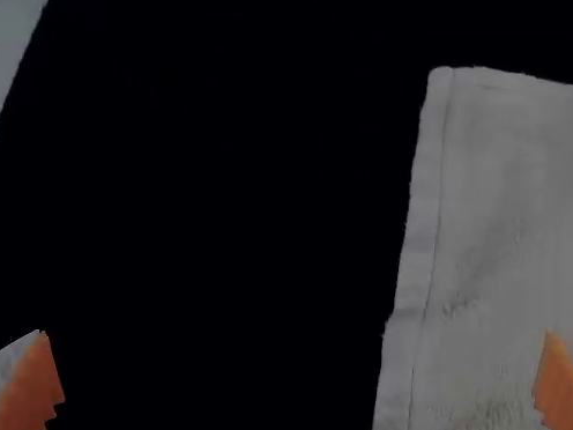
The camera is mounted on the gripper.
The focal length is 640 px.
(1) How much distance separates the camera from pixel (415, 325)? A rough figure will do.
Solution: From the lens, pixel (415, 325) is about 9 in away.
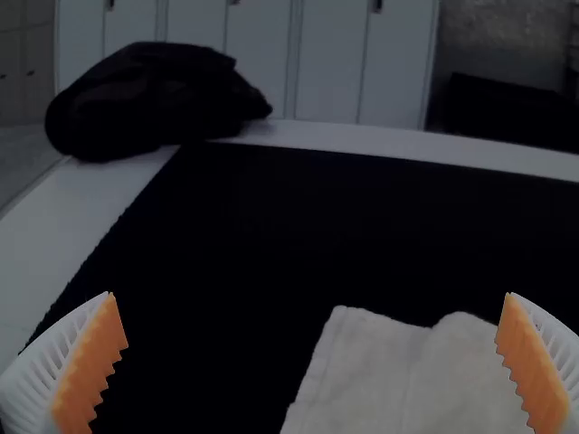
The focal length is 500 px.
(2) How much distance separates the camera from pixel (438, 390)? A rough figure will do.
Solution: From the lens, pixel (438, 390) is about 14 in away.
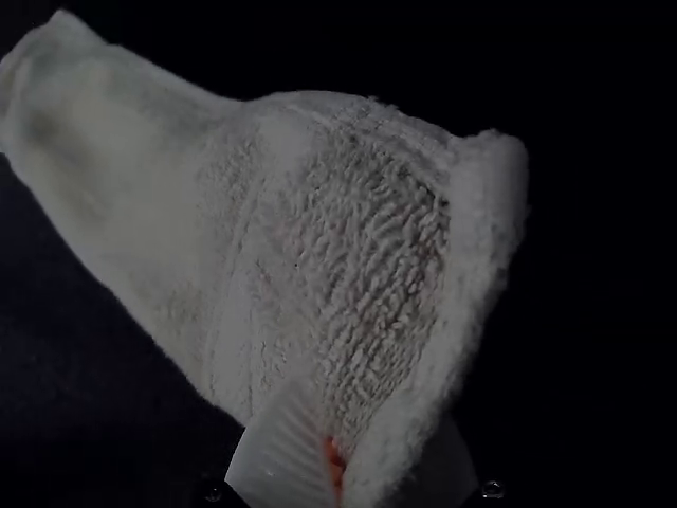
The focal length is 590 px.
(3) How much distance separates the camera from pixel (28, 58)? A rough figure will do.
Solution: From the lens, pixel (28, 58) is about 12 in away.
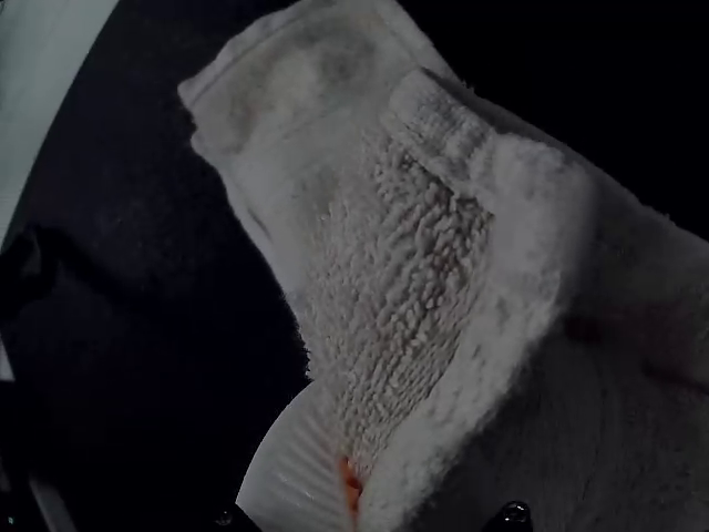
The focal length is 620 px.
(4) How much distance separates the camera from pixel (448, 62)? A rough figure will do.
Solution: From the lens, pixel (448, 62) is about 9 in away.
